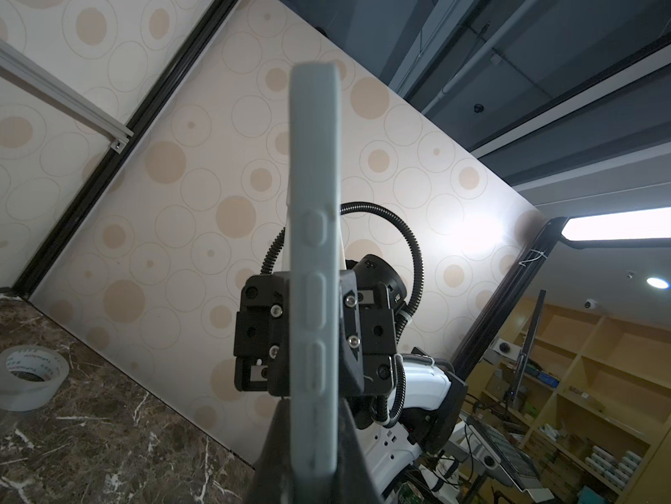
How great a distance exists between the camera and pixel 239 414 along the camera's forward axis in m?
0.721

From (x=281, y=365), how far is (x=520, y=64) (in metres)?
3.443

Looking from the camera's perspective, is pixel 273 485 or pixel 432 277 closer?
pixel 273 485

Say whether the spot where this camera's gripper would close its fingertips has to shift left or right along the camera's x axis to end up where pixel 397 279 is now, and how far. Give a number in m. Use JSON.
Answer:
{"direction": "right", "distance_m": 0.066}

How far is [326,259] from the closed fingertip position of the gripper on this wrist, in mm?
62

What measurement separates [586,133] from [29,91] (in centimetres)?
315.4

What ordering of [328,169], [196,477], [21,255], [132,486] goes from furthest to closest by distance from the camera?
[21,255] > [196,477] > [132,486] > [328,169]

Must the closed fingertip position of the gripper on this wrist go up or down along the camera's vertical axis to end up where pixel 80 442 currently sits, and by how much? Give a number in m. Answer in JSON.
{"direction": "down", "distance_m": 0.245}

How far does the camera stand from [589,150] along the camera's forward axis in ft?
7.546

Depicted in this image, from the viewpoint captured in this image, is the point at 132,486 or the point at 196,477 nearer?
the point at 132,486

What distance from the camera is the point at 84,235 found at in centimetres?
66.4

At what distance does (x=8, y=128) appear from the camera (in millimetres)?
433

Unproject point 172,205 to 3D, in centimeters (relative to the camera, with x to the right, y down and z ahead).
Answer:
(-42.5, -11.3, 69.5)

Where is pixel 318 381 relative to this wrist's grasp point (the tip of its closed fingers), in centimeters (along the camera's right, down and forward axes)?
(0.5, -2.5, -3.5)

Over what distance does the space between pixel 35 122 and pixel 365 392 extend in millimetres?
712

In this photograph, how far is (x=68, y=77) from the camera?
0.472m

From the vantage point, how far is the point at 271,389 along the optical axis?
0.145 metres

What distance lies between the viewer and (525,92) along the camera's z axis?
112.67 inches

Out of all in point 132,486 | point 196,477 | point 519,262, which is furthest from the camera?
point 519,262

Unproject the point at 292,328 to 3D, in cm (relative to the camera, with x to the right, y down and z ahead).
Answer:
(-0.9, 1.5, 5.9)

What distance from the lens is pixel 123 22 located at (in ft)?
1.672

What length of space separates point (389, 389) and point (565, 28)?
10.273 feet

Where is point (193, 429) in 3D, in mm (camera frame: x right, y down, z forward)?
(-328, 381, 618)

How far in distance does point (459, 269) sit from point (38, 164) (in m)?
1.000

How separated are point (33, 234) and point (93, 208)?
130 mm

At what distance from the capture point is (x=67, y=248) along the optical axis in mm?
658
